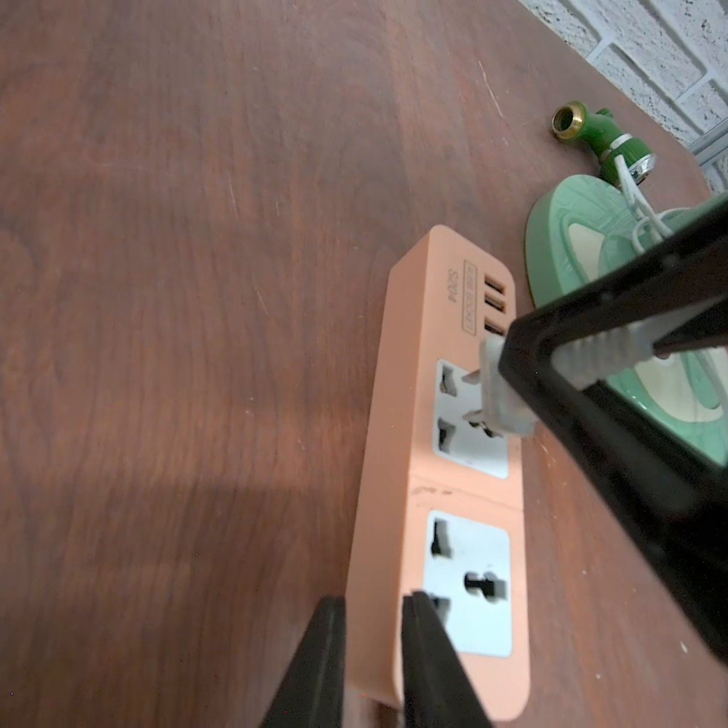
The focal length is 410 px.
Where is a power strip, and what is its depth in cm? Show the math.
Position in the image: (390, 390)
Edges: (361, 475), (523, 472)
Apparent size = sqrt((523 - 361)^2 + (475 - 472)^2) = 162 px
Real size: about 5.5 cm
Distance from the camera = focal length * real size / apparent size = 410 * 5.5 / 162 = 13.9 cm
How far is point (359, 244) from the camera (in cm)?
17.7
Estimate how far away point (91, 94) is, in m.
0.135
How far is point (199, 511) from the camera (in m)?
0.112
